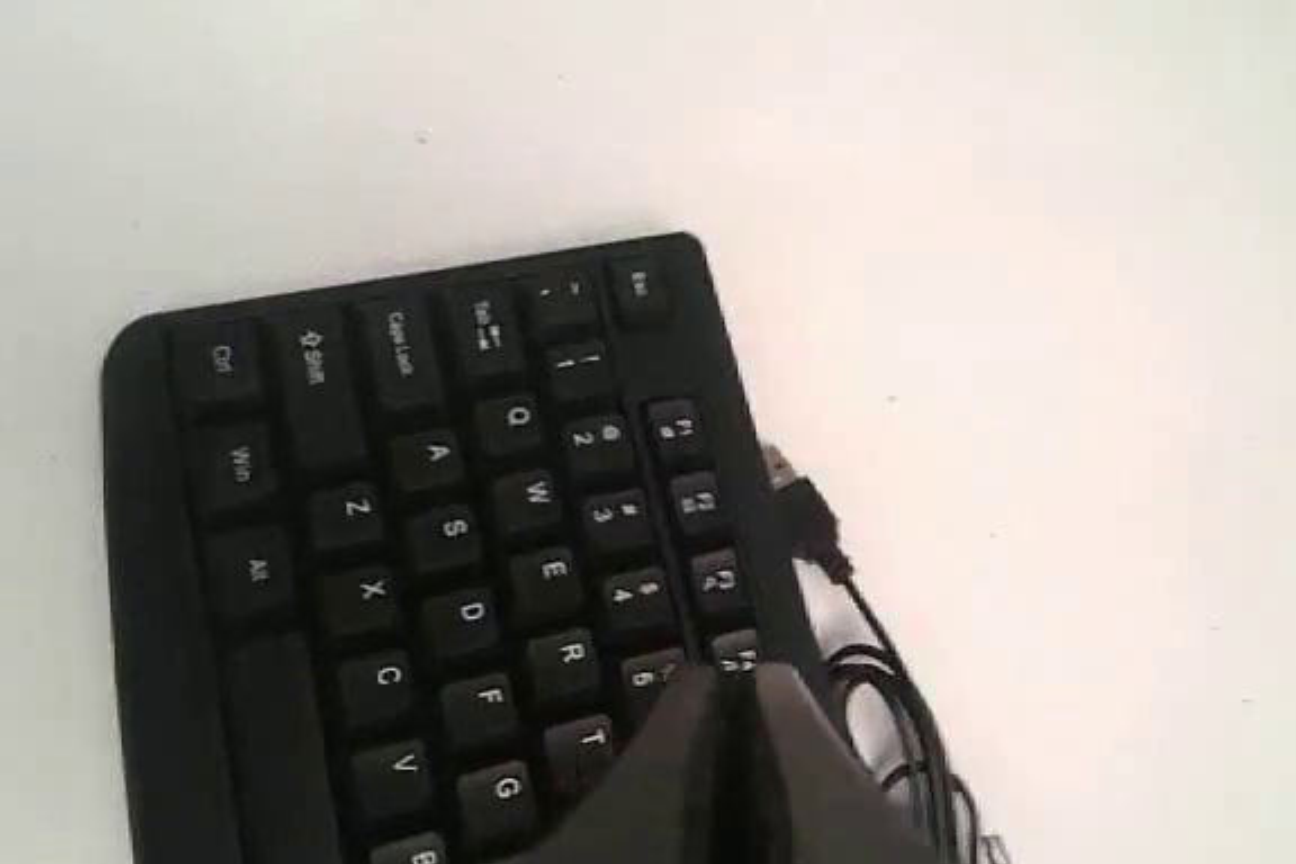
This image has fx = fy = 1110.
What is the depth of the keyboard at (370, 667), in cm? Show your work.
True size ≈ 14.3 cm
Opposite edges: (120, 707), (800, 601)
Size in the image = sqrt((800 - 120)^2 + (707 - 601)^2) = 688 px
Distance from the camera = focal length * true size / size in the image = 1110 * 14.3 / 688 = 23.1 cm
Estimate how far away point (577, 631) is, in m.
0.239
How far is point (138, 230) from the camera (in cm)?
26.9
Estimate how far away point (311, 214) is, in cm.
27.9
